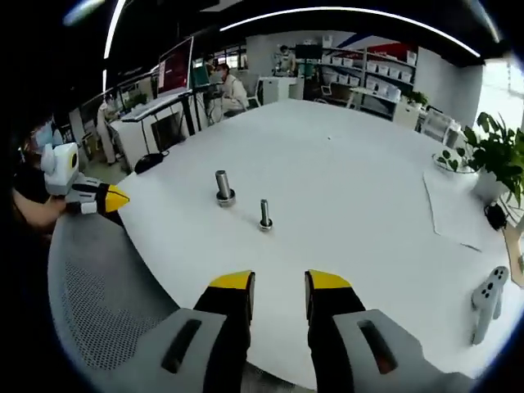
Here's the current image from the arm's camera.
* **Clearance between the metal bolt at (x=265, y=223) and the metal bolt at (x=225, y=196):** 7.5 centimeters
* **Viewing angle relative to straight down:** 48°
